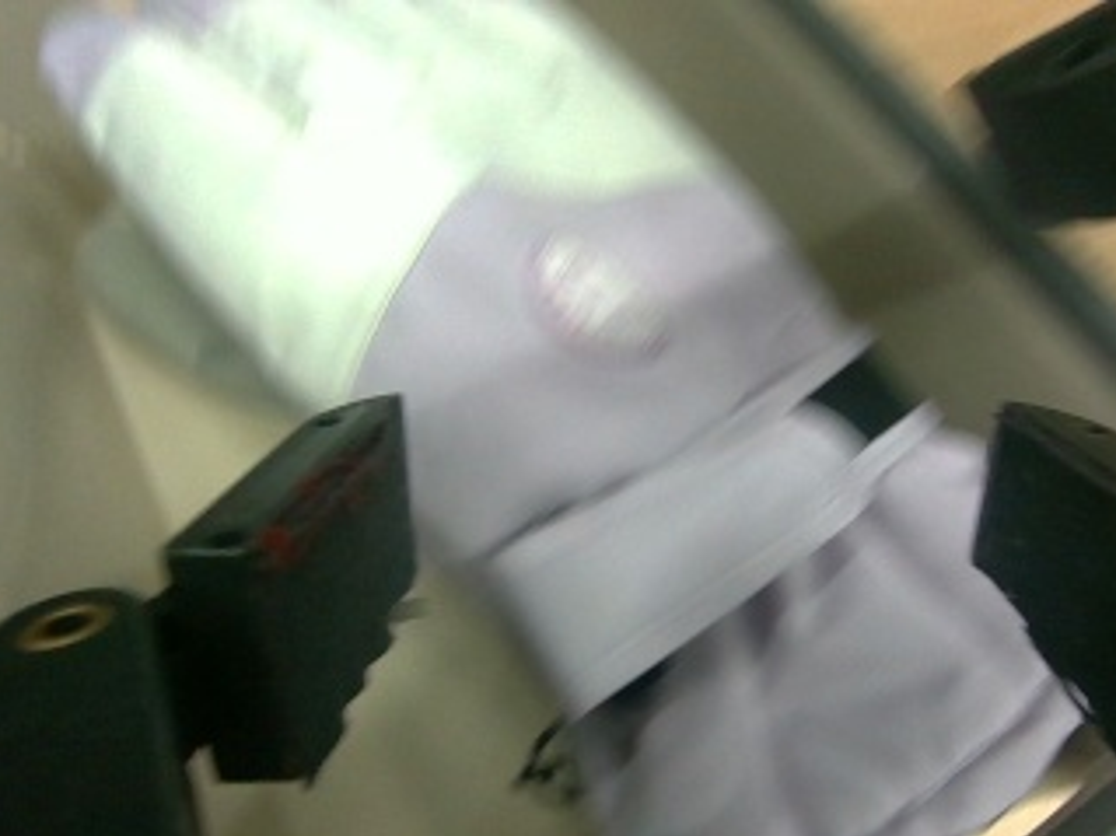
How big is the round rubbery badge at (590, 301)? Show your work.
Real span ≈ 2.8 cm
Edges: (534, 267), (663, 344)
Span in pixels = sqrt((663 - 534)^2 + (344 - 267)^2) = 150 px
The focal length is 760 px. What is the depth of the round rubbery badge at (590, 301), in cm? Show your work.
Distance from the camera = focal length * real span / span in pixels = 760 * 2.8 / 150 = 14.2 cm
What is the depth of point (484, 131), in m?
0.156
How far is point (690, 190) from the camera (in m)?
0.168
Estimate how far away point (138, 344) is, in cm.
20.7
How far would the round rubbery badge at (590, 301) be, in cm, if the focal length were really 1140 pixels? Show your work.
Distance from the camera = focal length * real span / span in pixels = 1140 * 2.8 / 150 = 21.3 cm
